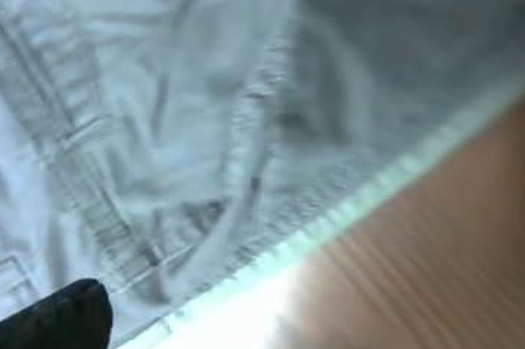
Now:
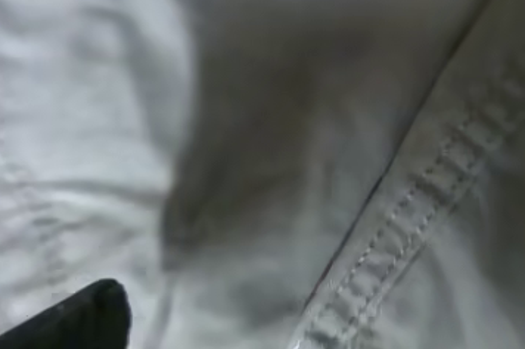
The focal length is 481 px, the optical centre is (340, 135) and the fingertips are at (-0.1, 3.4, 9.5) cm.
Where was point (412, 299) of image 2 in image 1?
[310, 67]
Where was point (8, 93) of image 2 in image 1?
out of view
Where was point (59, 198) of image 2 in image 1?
[96, 25]
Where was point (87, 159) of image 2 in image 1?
out of view
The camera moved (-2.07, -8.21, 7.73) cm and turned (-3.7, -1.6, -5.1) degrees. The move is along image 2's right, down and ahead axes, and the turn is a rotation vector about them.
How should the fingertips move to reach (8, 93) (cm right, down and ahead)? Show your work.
Same point in image 1: out of view, so can't triangulate
Depth ≈ 11.0 cm
Right of the camera = (x - centre x) · depth / focal length = (8 - 340) · 11.0 / 481 = -7.6 cm
Down from the camera = (y - centre y) · depth / focal length = (93 - 135) · 11.0 / 481 = -1.0 cm
Offset = (right, down, depth) - fingertips = (-7.6, -1.0, 11.0) - (-0.1, 3.4, 9.5) = (-7.5, -4.4, 1.5) cm
Between the fingers? no
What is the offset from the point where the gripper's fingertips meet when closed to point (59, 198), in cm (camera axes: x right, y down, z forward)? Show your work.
Same point in image 1: (96, 25)
Lens distortion: small
With the camera's turn undone = (96, 25) rotated by (3.7, 1.6, 5.1) degrees = (120, -27)
Shift in y = -27 - 198 = -225 px
Pixels from centre = -27 - 135 = -162 px
Depth = (focal length · move down - pixels from centre · move ahead) / shift = (481 · (-8.21) - (-162) · 7.73) / (-225) = (-3949.01 - (-1252.26)) / (-225) = -2696.75 / (-225) = 12.0 cm
Right of the camera = (x - centre x) · depth / focal length = (59 - 340) · 12.0 / 481 = -7.0 cm
Down from the camera = (y - centre y) · depth / focal length = (198 - 135) · 12.0 / 481 = 1.6 cm
Offset = (right, down, depth) - fingertips = (-7.0, 1.6, 12.0) - (-0.1, 3.4, 9.5) = (-6.9, -1.8, 2.5) cm
Between the fingers? no
